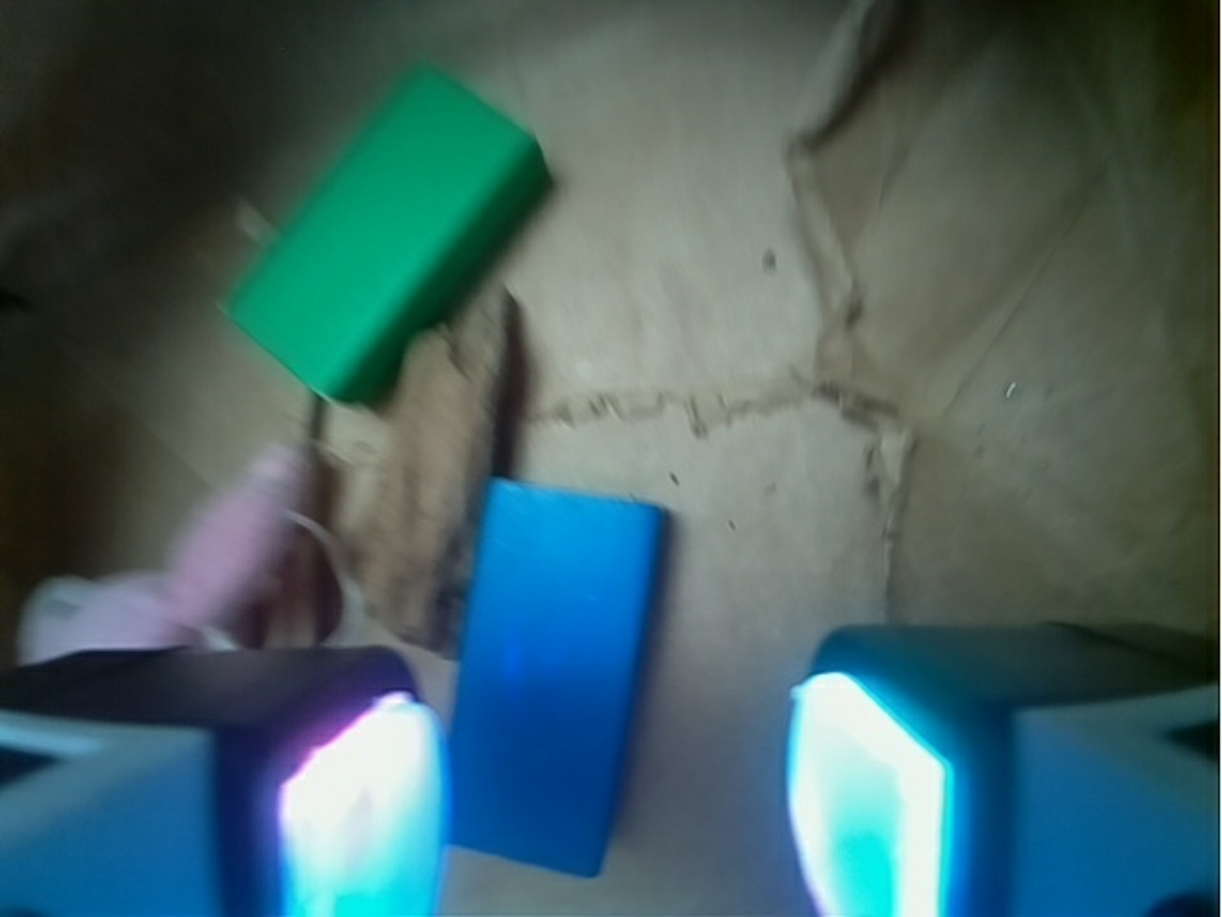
(1) Tell me if the blue block @ <554, 673> would slide into a 0.05 m opening without touching the sides. Write 1 for yes and 0 for no.
Solution: 1
(2) How far from the camera would you say the green block @ <392, 230> is? Tell me briefly.
Solution: Looks like 0.113 m.
(3) How far from the camera would you say the blue block @ <554, 673> is? Tell me briefly.
Solution: About 0.102 m from the camera.
